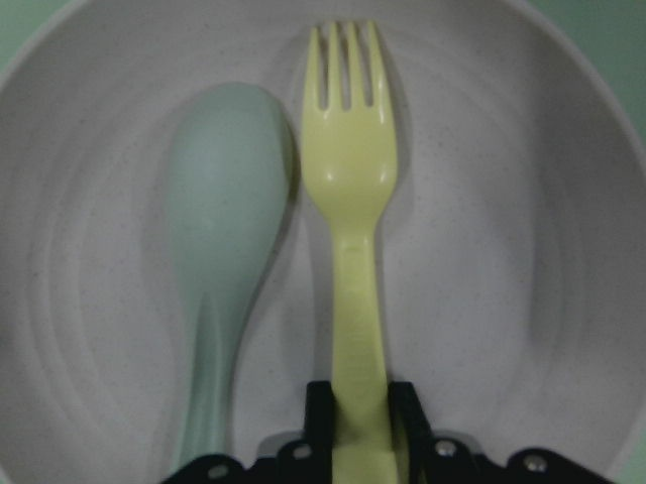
Please compare point (134, 177) and point (82, 63) and say which is nearer to the camera.
Answer: Point (82, 63).
Camera-to-point (434, 130) range?
Answer: Around 14.1 cm.
Point (527, 349) — depth?
Answer: Around 15.3 cm.
How far does point (501, 265) lie from the point of view of this shot?
Answer: Around 14.8 cm.
How far would I have to move to get from point (527, 349) to point (434, 130) in a straight line?
Answer: Around 7.7 cm.
